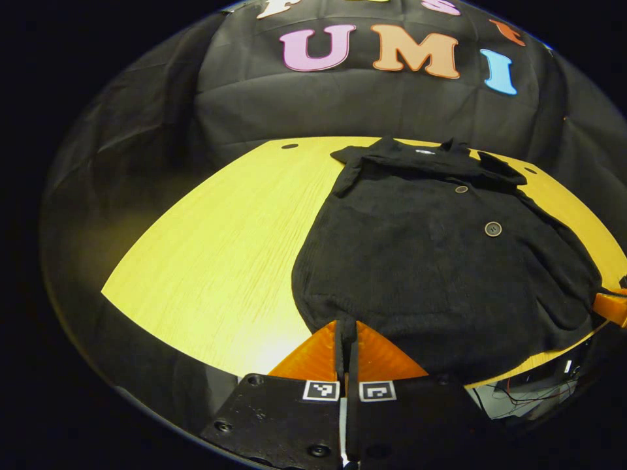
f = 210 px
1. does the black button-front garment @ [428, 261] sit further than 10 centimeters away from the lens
Yes
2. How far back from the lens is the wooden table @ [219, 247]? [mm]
Approx. 240 millimeters
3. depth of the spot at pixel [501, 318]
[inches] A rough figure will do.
Approx. 4 inches
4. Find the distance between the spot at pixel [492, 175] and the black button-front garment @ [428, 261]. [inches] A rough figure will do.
Approx. 10 inches
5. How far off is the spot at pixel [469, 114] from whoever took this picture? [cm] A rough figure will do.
Approx. 46 centimeters
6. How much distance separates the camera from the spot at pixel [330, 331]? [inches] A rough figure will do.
Approx. 5 inches
